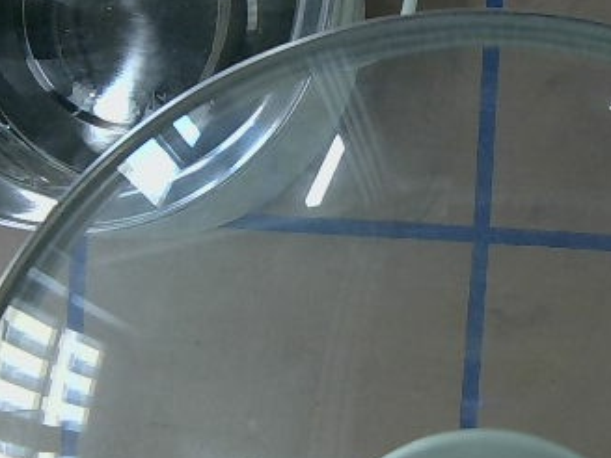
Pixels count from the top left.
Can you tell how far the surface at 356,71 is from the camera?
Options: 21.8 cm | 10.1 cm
21.8 cm
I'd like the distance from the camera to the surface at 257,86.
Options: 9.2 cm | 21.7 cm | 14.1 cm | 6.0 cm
21.7 cm
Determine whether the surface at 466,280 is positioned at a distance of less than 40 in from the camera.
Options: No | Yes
Yes
